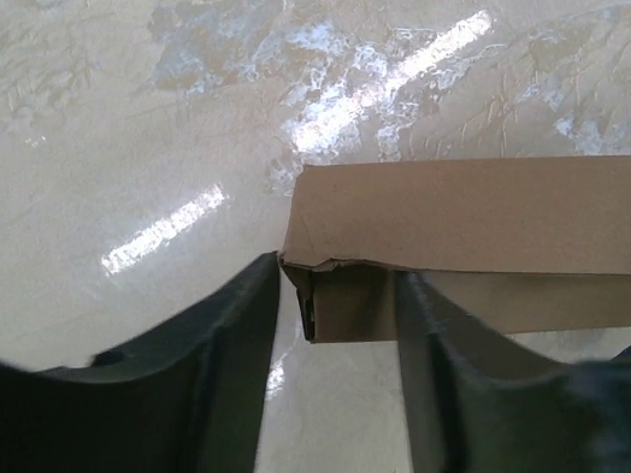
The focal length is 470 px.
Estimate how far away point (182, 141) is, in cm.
25.2
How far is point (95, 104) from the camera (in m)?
0.25
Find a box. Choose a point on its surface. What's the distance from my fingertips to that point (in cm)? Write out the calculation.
Where the fingertips would meet: pixel (335, 265), depth: about 14.8 cm
Box: pixel (609, 241), depth: about 14.2 cm
Ahead = object depth - fingertip depth = 14.2 - 14.8 = -0.6 cm
Right of the fingertips: about 8.4 cm
Down from the fingertips: about -0.8 cm
Total distance = sqrt(ahead^2 + right^2 + down^2) = sqrt((-0.6)^2 + 8.4^2 + (-0.8)^2) = 8.5 cm
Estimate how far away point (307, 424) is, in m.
0.25
